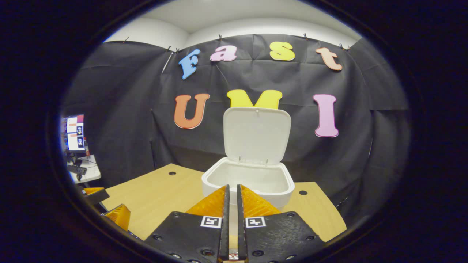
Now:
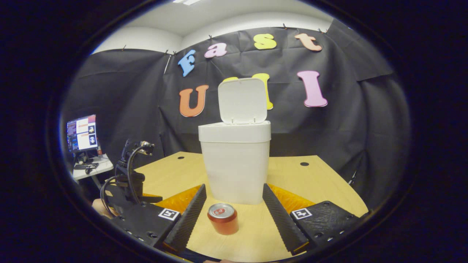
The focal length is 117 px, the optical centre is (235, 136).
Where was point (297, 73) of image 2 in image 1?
[313, 96]
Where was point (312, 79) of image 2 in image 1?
[328, 105]
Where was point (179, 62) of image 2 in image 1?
[180, 61]
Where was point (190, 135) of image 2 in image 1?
[183, 150]
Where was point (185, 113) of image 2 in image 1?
[180, 123]
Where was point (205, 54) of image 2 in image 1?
[211, 57]
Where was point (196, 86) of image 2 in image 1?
[195, 93]
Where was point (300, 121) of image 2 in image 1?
[306, 150]
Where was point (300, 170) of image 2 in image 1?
[298, 198]
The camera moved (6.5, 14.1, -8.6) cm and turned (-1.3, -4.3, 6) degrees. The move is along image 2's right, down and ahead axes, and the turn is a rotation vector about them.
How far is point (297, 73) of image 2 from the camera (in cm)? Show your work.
Same point in image 1: (313, 96)
Lens distortion: too large to triangulate
Depth ≈ 60.6 cm
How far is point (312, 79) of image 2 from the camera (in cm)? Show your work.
Same point in image 1: (328, 105)
Lens distortion: too large to triangulate
Depth ≈ 55.9 cm
